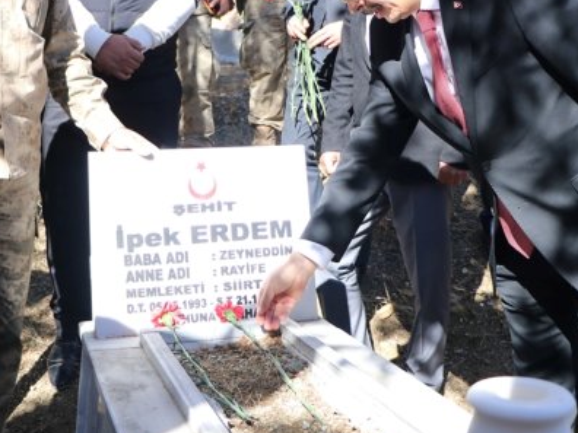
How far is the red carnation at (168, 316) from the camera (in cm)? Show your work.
Edges: (151, 319), (185, 319)
Real size ≈ 10.8 cm
Apparent size = 185 − 151 = 34 px
Focal length ≈ 1040 px
Depth = focal length × real size ÷ apparent size = 1040 × 10.8 ÷ 34 = 330.4 cm
